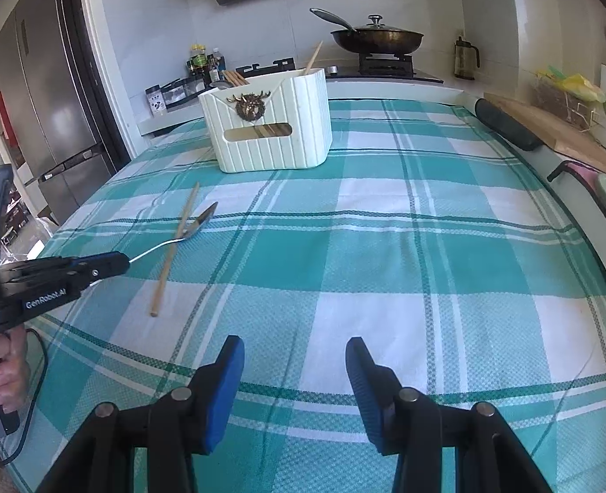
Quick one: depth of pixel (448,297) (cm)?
17 cm or so.
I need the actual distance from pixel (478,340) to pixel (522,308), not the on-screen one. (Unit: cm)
5 cm
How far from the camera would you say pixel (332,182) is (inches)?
It's about 12 in away.
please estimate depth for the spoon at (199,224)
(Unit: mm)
Around 286 mm.
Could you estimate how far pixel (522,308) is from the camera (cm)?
15 cm.
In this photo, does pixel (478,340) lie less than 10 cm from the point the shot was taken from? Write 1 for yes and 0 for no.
0
